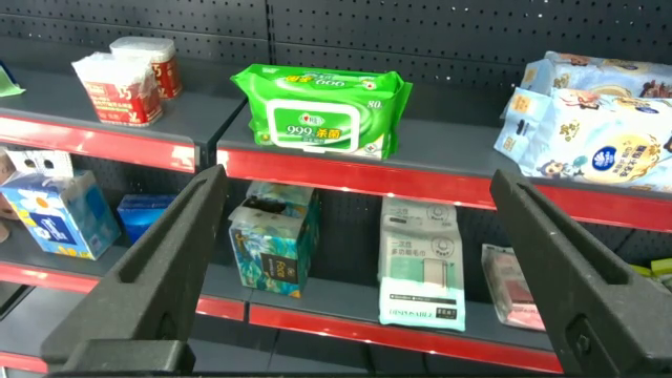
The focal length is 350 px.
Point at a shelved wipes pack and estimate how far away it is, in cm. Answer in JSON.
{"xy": [421, 277], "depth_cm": 71.0}
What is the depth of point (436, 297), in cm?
69.9
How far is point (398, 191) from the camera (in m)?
0.464
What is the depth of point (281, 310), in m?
0.698
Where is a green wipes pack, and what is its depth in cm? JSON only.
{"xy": [326, 110], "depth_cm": 40.9}
